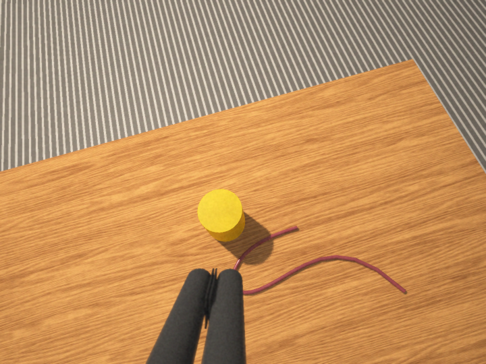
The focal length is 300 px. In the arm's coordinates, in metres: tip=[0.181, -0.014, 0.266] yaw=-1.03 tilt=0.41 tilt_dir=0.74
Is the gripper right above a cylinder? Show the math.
Cylinder: at (221, 214)
Spot straight below the gripper: (246, 291)
Offset right in the picture ≈ -0.028 m
Offset up in the picture ≈ 0.091 m
Picture right, in the arm's axes = (cos(yaw), sin(yaw)) = (cos(-1.03), sin(-1.03)) = (0.515, -0.857)
Picture up, in the arm's axes = (-sin(yaw), cos(yaw)) = (0.857, 0.515)
Move = offset right × picture right + offset up × picture up = -0.028 × (0.515, -0.857) + 0.091 × (0.857, 0.515) = (0.064, 0.071) m
New position = tip + move = (0.181, -0.014) + (0.064, 0.071) = (0.245, 0.057) m
Distance to move = √(0.064² + 0.071²) = 0.096 m
Lined up (within 0.02 m)? 0.096 ≥ 0.02, so no
